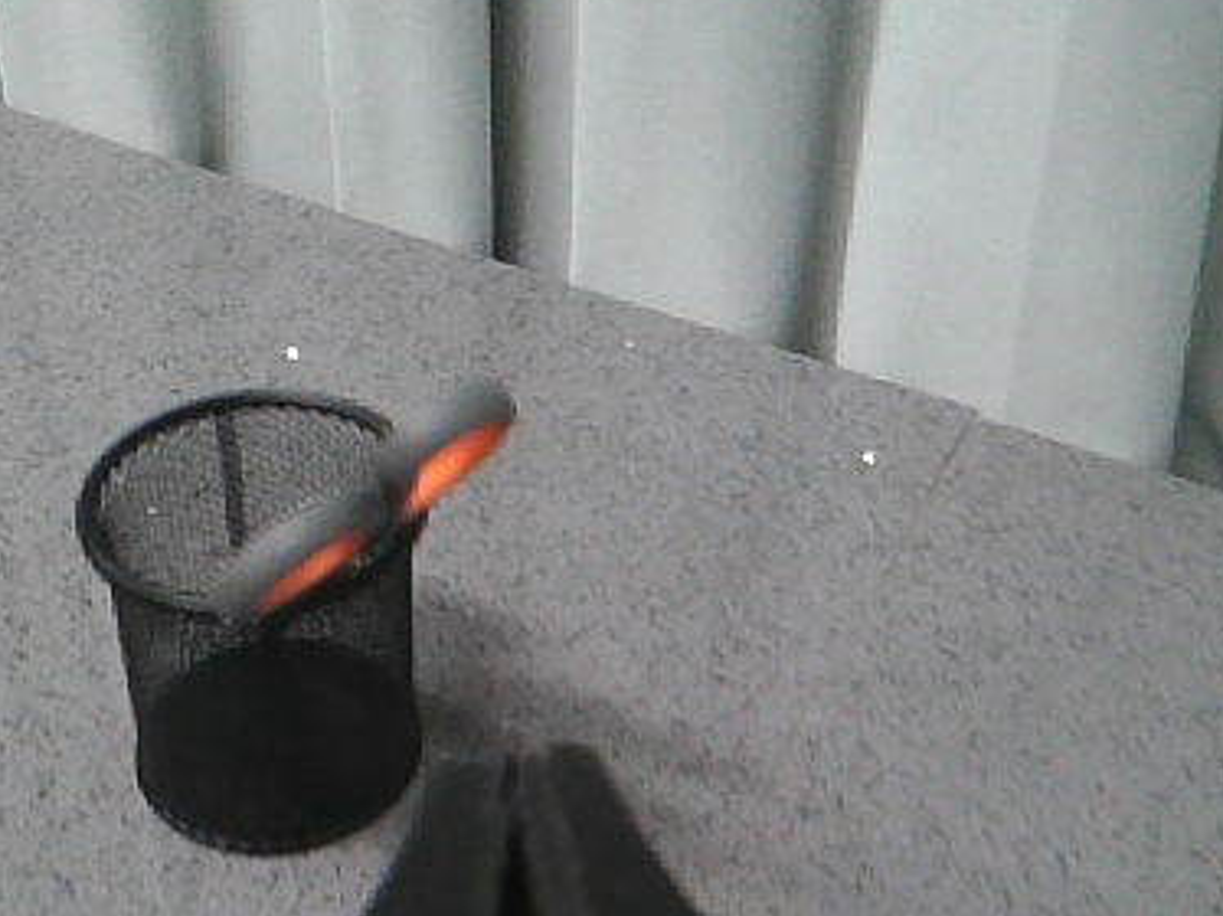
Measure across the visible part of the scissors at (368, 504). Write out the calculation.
Actual size ≈ 8.4 cm
Endpoints: (222, 613), (511, 399)
Apparent size = sqrt((511 - 222)^2 + (613 - 399)^2) = 360 px
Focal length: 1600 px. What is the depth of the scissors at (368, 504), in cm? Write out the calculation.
Distance from the camera = focal length * actual size / apparent size = 1600 * 8.4 / 360 = 37.3 cm
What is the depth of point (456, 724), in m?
0.472
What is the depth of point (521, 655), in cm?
49.6
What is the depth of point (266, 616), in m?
0.358
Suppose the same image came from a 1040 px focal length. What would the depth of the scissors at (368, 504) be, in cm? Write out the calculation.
Distance from the camera = focal length * actual size / apparent size = 1040 * 8.4 / 360 = 24.3 cm
